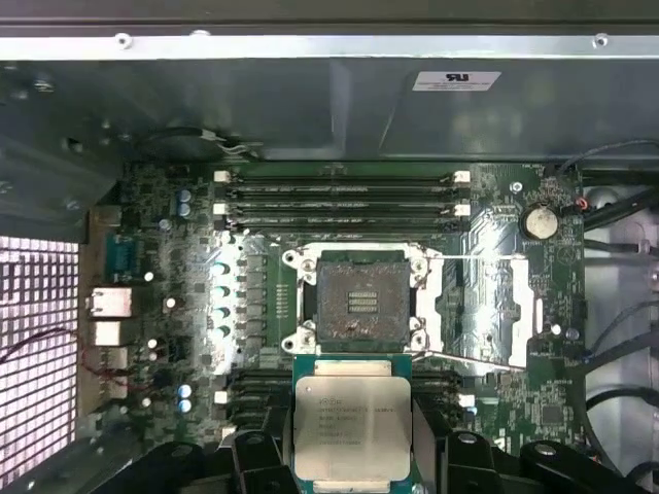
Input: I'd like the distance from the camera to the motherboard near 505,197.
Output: about 26.5 centimetres
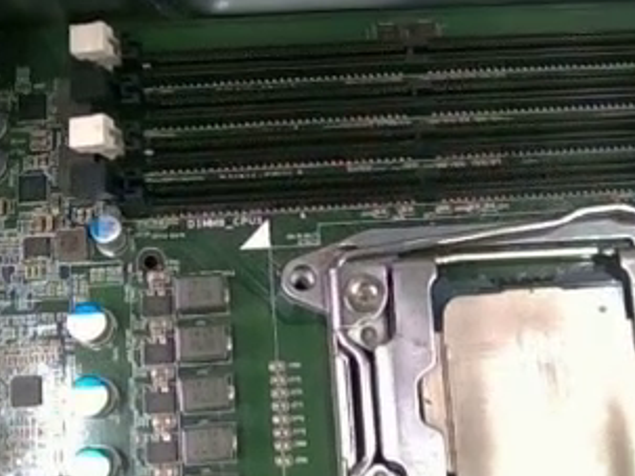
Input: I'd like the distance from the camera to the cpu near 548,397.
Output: about 17.1 centimetres
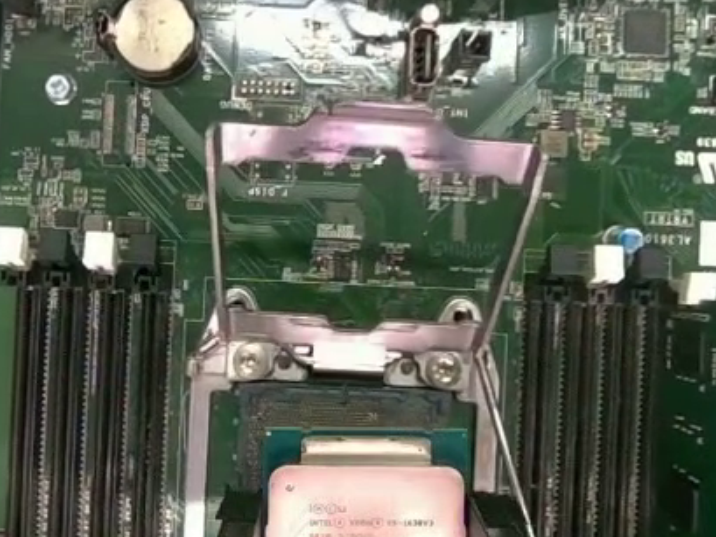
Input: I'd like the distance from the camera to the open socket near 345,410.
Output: about 16.4 centimetres
